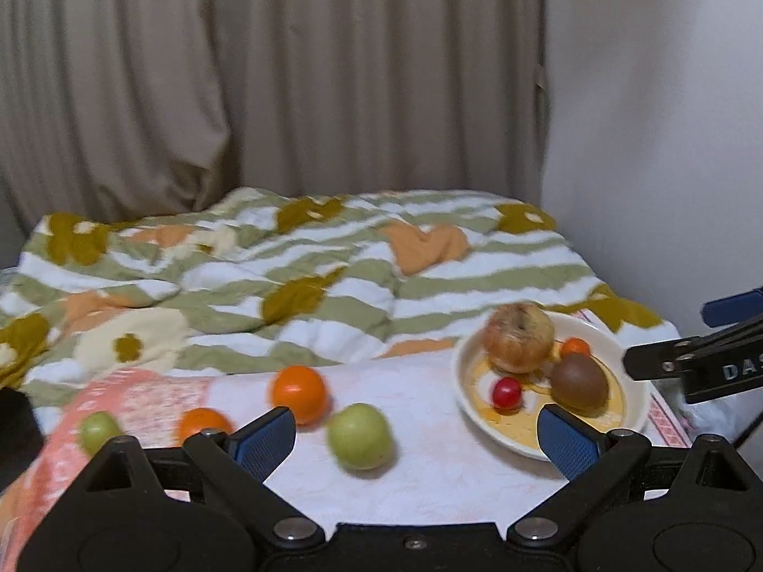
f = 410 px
**With the photo rotated by two full turns, is the green apple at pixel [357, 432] to the left or right of the small red fruit at pixel [506, 390]?**
Left.

**If the image were rotated 90 degrees clockwise, would the small red fruit at pixel [506, 390] be below or above the green apple?**
Below.

